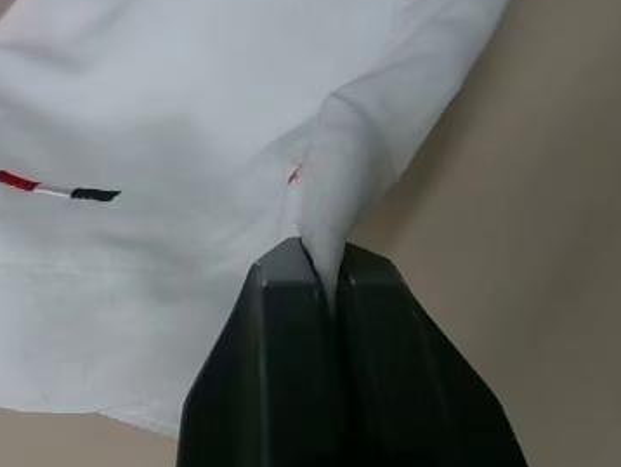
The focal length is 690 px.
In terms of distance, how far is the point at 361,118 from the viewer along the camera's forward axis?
0.320 feet

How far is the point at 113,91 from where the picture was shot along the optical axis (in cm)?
18.9

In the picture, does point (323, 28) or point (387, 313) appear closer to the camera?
point (387, 313)

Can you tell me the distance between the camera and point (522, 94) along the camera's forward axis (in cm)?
16.5

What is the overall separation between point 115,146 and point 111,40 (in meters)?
0.03

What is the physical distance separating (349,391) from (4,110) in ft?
0.54

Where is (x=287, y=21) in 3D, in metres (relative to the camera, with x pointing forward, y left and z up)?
(0.176, 0.006, 0.055)

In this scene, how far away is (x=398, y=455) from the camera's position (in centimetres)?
6.1

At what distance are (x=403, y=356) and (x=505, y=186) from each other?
105mm

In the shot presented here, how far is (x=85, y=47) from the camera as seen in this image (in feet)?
0.64

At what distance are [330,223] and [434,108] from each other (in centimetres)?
4.4

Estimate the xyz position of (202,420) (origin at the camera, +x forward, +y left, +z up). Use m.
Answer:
(0.064, 0.010, -0.018)

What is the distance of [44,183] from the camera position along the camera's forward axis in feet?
0.58

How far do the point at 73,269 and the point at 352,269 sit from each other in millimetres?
96

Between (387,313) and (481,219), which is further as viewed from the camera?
(481,219)

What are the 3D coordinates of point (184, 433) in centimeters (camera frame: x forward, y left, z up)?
(6.3, 1.2, -1.9)

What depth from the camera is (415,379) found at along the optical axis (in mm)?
67

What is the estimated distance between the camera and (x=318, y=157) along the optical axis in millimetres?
93

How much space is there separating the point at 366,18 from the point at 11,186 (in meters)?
0.10

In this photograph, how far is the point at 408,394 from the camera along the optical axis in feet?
0.22
